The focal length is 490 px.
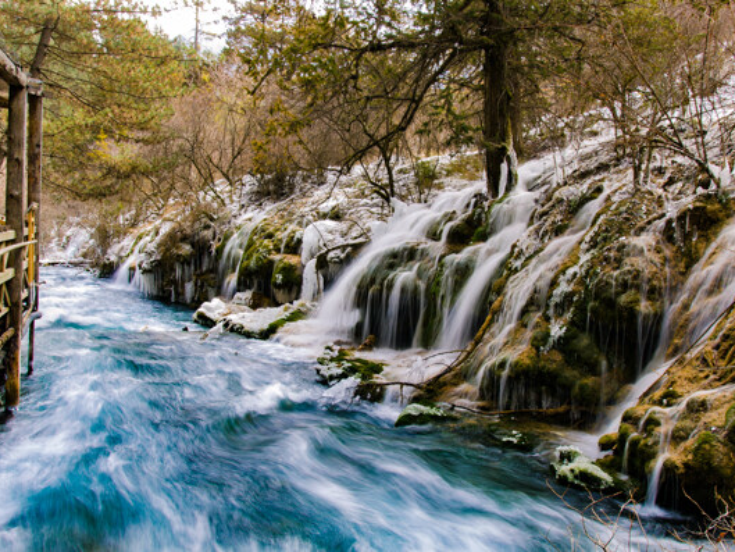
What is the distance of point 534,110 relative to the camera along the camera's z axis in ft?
32.3

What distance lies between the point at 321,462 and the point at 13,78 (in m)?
5.20

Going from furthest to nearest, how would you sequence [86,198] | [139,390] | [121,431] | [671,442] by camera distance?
1. [86,198]
2. [139,390]
3. [121,431]
4. [671,442]

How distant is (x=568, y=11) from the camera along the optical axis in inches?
293

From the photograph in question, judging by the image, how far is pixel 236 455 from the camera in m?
5.00

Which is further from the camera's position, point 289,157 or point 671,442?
point 289,157

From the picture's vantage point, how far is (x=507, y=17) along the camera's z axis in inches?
292

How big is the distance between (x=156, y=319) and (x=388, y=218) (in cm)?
653

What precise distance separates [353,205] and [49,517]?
1099 centimetres

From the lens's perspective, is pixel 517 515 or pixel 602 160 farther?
pixel 602 160

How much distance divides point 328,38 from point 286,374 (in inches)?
197

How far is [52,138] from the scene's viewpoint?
1199 centimetres

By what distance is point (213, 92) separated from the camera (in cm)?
1993

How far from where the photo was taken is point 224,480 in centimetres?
450

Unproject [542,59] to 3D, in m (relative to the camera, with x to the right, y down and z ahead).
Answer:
(2.99, -3.71, 8.51)

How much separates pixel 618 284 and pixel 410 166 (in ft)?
35.1

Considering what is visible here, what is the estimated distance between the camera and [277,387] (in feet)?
22.5

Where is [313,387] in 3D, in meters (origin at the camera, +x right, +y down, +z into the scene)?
(-0.76, 1.56, 6.89)

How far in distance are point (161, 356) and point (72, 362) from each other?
1.31 metres

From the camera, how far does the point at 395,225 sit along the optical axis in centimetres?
1113

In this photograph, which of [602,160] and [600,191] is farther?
[602,160]

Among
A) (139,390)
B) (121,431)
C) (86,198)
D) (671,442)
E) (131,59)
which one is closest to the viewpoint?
(671,442)

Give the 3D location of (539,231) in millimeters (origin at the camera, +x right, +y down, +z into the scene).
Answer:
(2366, -611, 6833)
